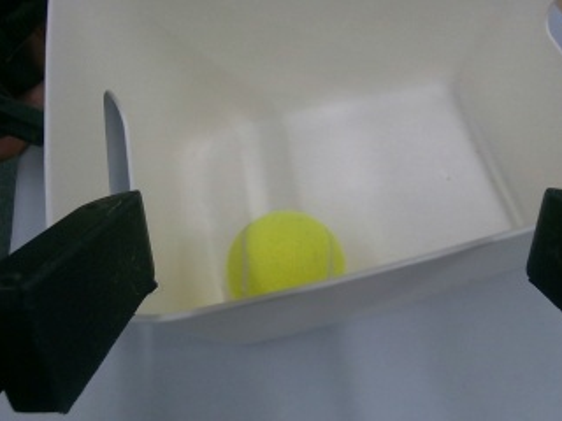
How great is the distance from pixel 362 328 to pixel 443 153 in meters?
0.147

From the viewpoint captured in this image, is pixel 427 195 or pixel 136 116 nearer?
pixel 136 116

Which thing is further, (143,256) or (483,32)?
(483,32)

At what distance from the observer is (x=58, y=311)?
63 millimetres

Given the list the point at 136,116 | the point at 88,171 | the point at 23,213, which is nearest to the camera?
the point at 88,171

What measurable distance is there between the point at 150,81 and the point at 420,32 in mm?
186

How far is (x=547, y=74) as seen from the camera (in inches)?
8.70

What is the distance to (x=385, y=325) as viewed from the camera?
0.788 feet

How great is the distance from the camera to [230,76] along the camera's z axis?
0.270 meters

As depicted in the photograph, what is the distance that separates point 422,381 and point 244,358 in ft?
0.359

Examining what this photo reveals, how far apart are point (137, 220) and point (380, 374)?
196mm

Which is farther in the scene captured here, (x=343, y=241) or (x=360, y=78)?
(x=360, y=78)

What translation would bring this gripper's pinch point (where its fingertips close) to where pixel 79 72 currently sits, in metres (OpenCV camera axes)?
(-0.104, -0.066, 0.059)

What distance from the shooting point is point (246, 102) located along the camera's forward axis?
0.292 m

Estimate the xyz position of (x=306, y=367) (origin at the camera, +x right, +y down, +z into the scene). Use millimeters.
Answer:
(16, 97, 234)

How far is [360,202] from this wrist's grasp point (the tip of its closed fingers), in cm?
16.9

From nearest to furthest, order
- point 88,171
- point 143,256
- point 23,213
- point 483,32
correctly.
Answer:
1. point 143,256
2. point 88,171
3. point 483,32
4. point 23,213

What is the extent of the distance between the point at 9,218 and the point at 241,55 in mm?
1140

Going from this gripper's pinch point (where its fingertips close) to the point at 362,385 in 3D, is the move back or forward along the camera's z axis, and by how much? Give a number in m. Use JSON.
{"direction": "forward", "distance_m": 0.116}

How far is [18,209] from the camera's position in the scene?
0.304m

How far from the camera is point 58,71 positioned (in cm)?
15.4

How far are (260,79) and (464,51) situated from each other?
0.153 meters

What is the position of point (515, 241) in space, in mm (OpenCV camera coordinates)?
(75, 10, 115)

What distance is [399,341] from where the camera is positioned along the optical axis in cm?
23.5

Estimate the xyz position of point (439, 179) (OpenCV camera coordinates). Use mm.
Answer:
(119, -23, 276)

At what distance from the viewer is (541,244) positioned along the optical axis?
0.269ft

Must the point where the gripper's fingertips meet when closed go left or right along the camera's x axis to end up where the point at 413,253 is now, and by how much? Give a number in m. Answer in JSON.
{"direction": "right", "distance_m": 0.073}
